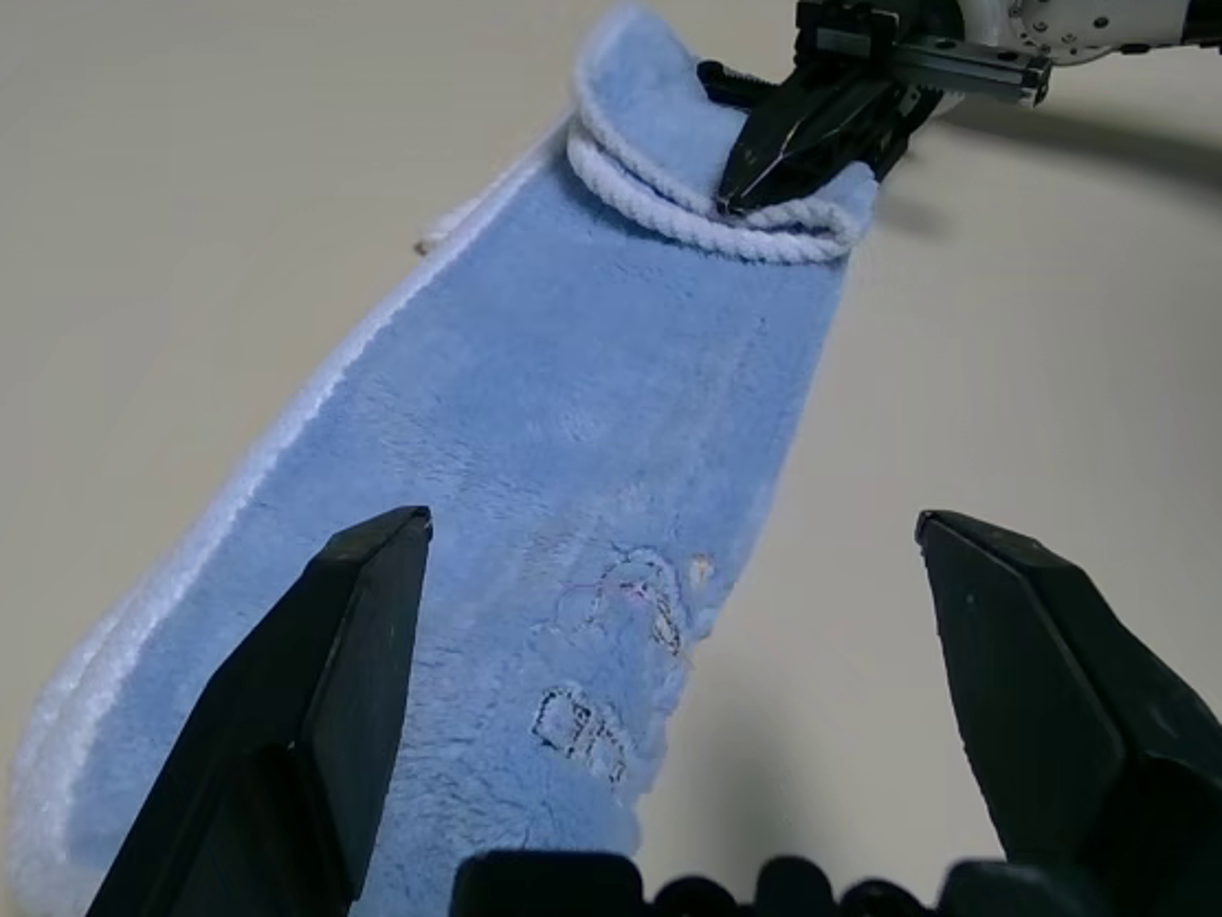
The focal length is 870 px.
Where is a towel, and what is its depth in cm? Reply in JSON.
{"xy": [581, 381], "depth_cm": 22.1}
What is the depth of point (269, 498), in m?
0.184
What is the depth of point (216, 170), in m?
0.280
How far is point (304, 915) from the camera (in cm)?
8.0
